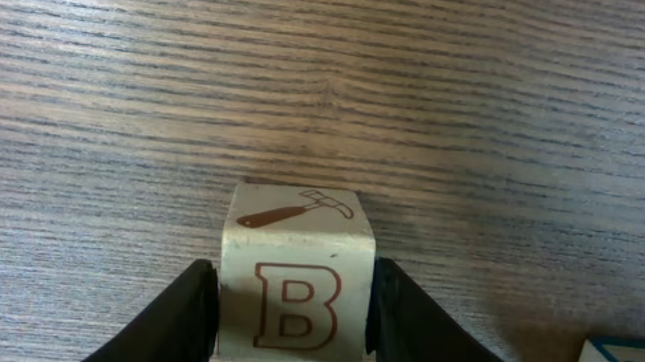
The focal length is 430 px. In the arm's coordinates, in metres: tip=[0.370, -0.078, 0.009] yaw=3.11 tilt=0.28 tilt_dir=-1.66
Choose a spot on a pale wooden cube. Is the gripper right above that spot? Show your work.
Pale wooden cube: at (297, 234)
Going straight down, the gripper lands at: (292, 281)
Offset right in the picture ≈ 0.002 m
Offset up in the picture ≈ 0.014 m
Picture right, in the arm's axes = (cos(yaw), sin(yaw)) = (cos(3.11), sin(3.11)) = (-1.000, 0.032)
Picture up, in the arm's axes = (-sin(yaw), cos(yaw)) = (-0.032, -1.000)
Move = offset right * picture right + offset up * picture up = 0.002 * (-1.000, 0.032) + 0.014 * (-0.032, -1.000) = (-0.002, -0.014) m
Goal = tip + move = (0.370, -0.078) + (-0.002, -0.014) = (0.368, -0.092) m
Distance to move = sqrt((-0.002)^2 + (-0.014)^2) = 0.014 m
Lined up (within 0.02 m)? 0.014 < 0.02, so yes
